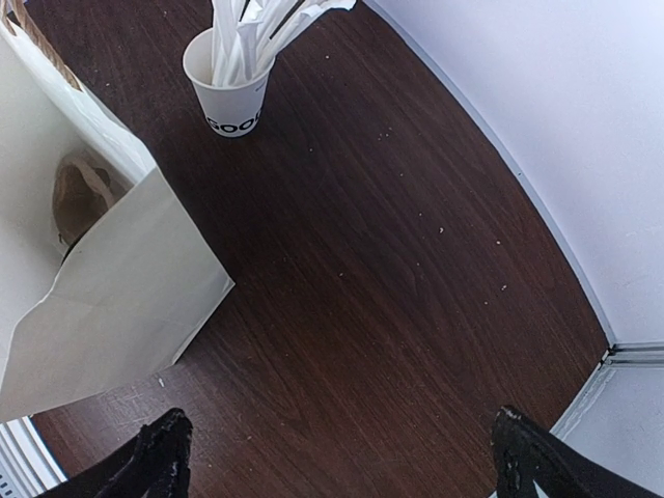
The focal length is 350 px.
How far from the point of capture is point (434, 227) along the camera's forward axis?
0.41 meters

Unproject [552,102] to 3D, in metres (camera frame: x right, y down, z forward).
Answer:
(0.281, -0.188, 0.374)

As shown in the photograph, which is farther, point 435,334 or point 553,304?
point 553,304

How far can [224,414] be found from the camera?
12.51 inches

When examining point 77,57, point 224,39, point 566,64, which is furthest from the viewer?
point 77,57

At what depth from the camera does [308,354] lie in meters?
0.35

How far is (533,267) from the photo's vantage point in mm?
432

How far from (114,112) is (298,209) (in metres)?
0.27

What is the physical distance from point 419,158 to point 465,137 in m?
0.09

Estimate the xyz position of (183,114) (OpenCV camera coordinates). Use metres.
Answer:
(-0.187, -0.160, 0.380)

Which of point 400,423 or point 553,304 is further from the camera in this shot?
point 553,304

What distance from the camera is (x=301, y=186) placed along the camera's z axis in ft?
1.28

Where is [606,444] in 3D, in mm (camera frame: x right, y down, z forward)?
(368, 271, 329)

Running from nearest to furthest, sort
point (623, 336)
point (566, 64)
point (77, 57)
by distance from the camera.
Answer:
point (566, 64), point (77, 57), point (623, 336)

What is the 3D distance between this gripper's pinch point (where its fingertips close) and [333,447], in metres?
0.29

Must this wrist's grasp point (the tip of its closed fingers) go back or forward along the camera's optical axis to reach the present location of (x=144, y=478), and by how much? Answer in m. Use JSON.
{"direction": "back", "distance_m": 0.029}

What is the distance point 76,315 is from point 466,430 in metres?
0.41

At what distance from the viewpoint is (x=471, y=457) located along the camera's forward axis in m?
0.36

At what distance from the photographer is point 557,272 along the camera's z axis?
441 millimetres

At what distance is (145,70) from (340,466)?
21.33 inches

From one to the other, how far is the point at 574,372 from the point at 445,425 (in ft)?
0.75

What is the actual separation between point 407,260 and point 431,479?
0.26 metres

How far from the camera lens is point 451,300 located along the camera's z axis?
1.296 feet

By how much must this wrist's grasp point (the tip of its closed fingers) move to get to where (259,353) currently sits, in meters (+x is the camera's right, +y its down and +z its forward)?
(-0.080, 0.053, 0.248)

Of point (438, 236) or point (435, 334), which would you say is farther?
point (438, 236)

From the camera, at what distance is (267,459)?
0.32 metres

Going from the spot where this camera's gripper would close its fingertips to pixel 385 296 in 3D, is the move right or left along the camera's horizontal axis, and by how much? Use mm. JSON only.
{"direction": "right", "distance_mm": 51}
